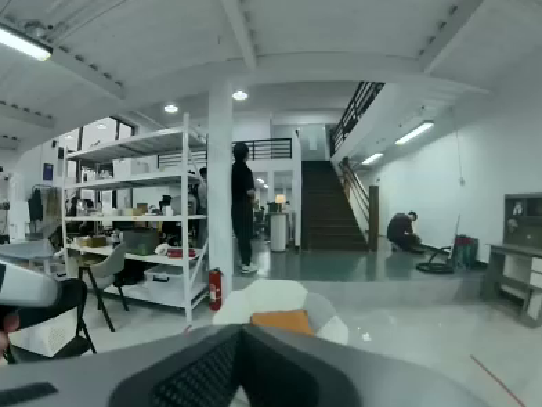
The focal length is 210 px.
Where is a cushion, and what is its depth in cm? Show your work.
Position in the image: (282, 320)
Edge pixels: (254, 313), (309, 322)
Size in pixels = sqrt((309 - 254)^2 + (322 - 313)^2) = 56 px
Real size ≈ 35.1 cm
Distance from the camera = focal length * real size / size in pixels = 210 * 35.1 / 56 = 131.6 cm
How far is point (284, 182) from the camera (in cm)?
758.6
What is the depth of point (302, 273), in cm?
251.4
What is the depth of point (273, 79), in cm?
215.8
